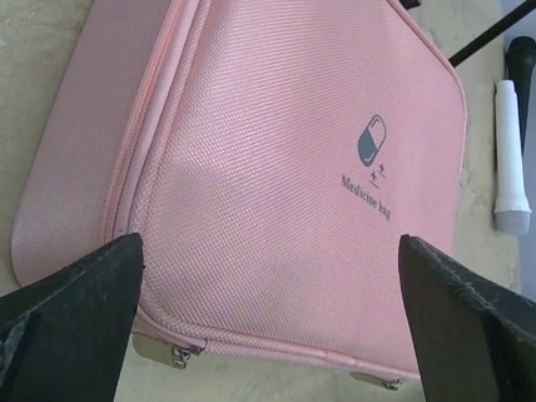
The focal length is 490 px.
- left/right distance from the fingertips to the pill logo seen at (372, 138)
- 5.1 cm right to line up with the pill logo seen at (372, 138).
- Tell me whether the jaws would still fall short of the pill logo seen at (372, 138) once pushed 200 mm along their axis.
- no
